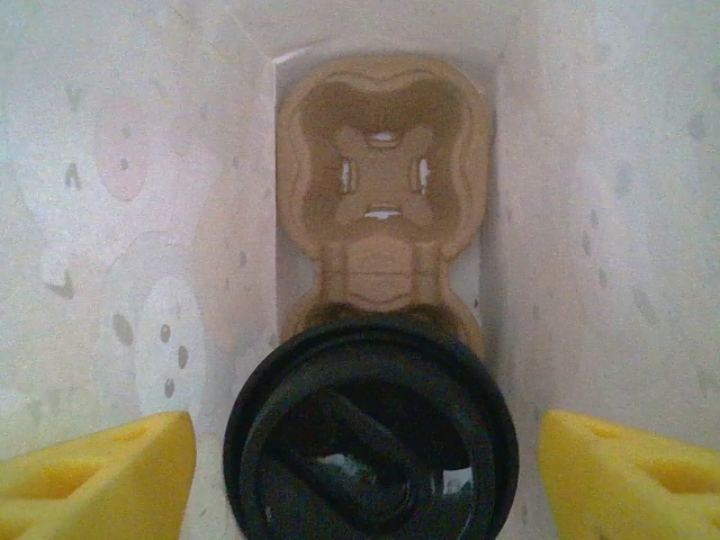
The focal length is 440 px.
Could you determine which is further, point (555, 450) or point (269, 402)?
point (269, 402)

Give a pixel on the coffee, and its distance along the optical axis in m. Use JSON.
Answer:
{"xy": [371, 444], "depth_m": 0.121}

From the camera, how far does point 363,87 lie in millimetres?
218

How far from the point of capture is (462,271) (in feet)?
0.798

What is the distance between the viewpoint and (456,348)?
12.7 centimetres

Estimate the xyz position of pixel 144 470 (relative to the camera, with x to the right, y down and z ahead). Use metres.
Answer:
(-0.037, 0.034, 0.073)

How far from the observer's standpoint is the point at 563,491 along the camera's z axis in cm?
8.3

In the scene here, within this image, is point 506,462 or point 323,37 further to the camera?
point 323,37

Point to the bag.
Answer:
[135, 225]

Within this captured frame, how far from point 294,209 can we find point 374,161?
0.056 meters

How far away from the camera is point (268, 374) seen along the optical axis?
0.130 metres

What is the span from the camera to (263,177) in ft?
0.664

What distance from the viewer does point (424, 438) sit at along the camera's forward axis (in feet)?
0.401

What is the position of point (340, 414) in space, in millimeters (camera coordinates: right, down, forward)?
(-7, 41, 122)

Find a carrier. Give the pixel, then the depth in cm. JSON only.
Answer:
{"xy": [383, 169], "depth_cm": 24.7}

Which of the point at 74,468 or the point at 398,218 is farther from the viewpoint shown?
the point at 398,218

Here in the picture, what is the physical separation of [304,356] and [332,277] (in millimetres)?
101

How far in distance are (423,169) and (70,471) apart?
209 millimetres

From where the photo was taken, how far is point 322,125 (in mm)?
231

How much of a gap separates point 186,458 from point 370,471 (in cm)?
5.5
